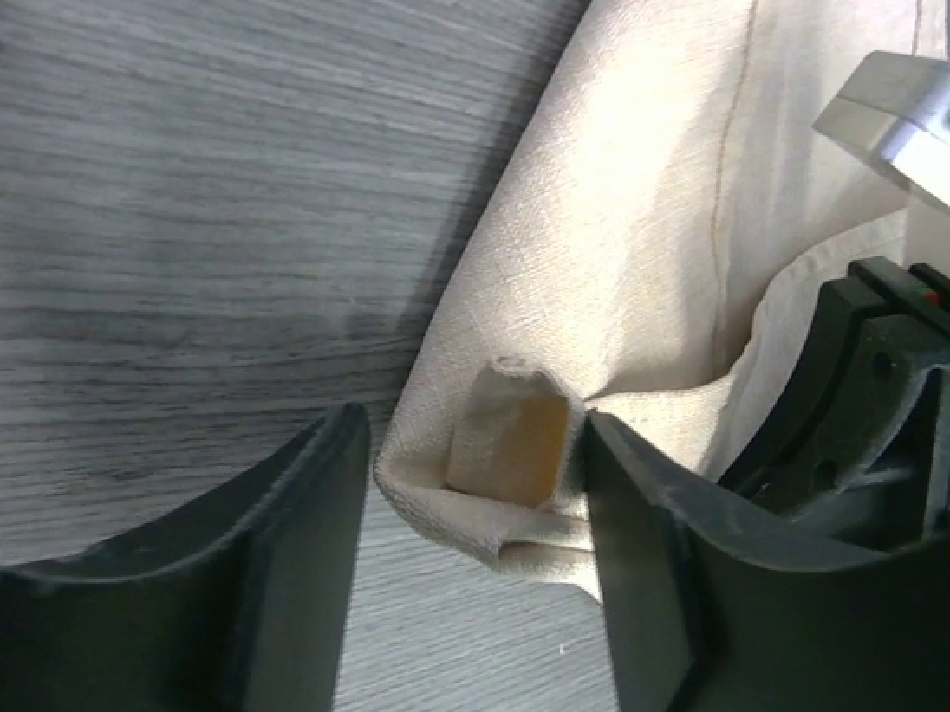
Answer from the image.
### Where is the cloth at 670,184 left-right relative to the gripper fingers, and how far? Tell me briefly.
Taken left-right from the claw, the cloth at 670,184 is located 5.6cm to the right.

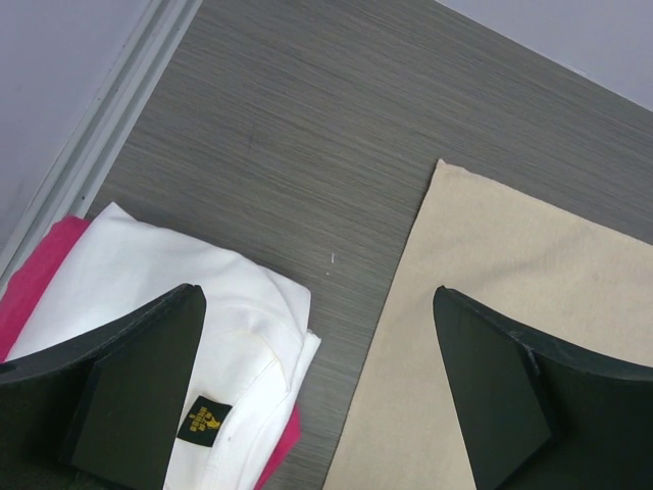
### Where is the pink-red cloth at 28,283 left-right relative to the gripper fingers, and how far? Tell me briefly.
Taken left-right from the claw, the pink-red cloth at 28,283 is located 24.8cm to the left.

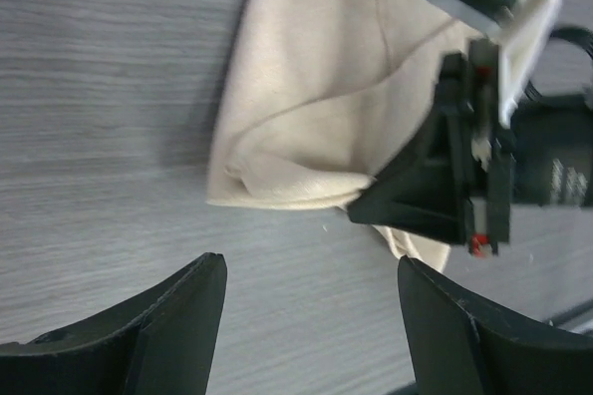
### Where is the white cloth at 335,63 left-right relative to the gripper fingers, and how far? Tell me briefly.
Taken left-right from the claw, the white cloth at 335,63 is located 1.4cm to the right.

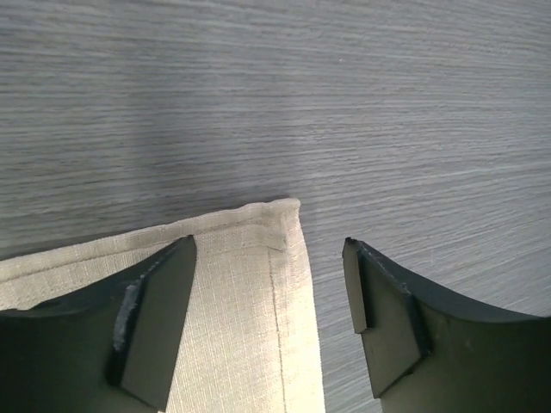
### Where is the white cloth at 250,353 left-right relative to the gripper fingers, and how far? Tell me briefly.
Taken left-right from the claw, the white cloth at 250,353 is located 1.1cm to the left.

